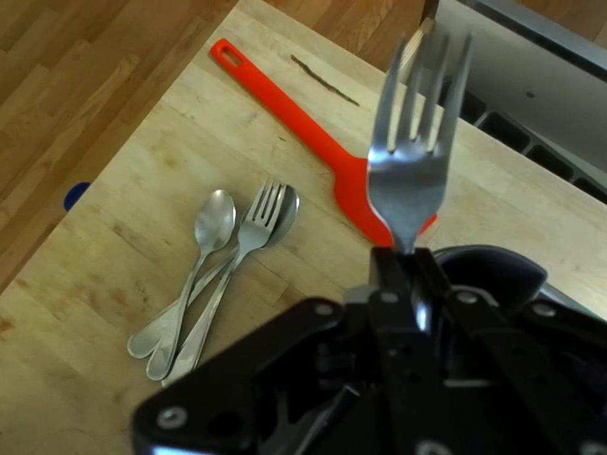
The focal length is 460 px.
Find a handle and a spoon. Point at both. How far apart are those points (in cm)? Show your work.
Handle: at (224, 52), depth ≈ 44.3 cm
Spoon: at (216, 215), depth ≈ 39.8 cm
Offset across the image ≈ 15.7 cm
Depth offset = 44.3 − 39.8 = 4.5 cm
Straight-line distance = √(offset across the image² + depth offset²) = √(15.7² + 4.5²) = 16.3 cm
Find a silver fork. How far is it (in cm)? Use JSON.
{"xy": [407, 169], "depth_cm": 15.7}
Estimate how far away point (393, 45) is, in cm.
142.0
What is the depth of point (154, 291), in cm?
40.3
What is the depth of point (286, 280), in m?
0.40
